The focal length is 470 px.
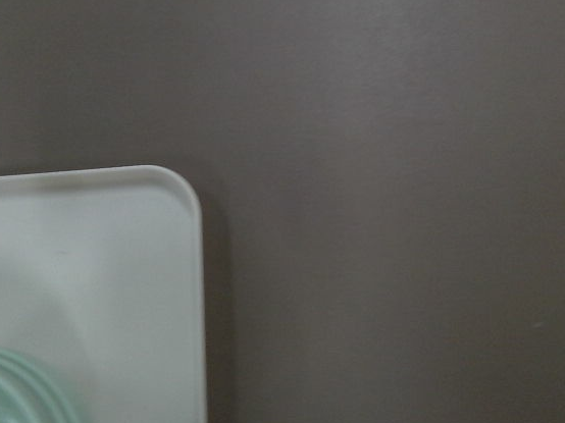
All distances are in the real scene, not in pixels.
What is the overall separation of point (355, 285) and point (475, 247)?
0.259 feet

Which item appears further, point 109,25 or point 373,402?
point 109,25

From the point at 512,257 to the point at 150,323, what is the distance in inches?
8.92

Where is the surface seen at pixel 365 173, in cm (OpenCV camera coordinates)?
(5.3, -2.4, 30.1)

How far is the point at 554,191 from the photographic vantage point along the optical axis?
0.977 feet

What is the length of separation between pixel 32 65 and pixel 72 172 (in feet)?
0.278

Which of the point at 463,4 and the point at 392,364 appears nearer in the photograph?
the point at 392,364

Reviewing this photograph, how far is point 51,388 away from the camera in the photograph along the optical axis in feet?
0.936

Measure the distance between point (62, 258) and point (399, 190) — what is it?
216mm

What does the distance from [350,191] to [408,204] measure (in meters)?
0.037

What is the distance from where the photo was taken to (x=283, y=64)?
1.019 feet

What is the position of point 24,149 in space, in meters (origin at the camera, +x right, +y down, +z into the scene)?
(-0.168, -0.041, 0.306)

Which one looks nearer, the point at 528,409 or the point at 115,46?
the point at 528,409

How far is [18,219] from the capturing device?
299 millimetres

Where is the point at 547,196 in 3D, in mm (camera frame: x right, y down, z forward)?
(167, -10, 297)

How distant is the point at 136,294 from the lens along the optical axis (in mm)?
292

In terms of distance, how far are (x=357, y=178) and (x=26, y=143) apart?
0.217m

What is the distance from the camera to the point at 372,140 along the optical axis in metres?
0.303

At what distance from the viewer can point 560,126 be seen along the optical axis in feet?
0.992

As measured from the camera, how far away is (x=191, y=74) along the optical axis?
1.019 ft

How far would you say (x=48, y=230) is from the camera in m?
0.298
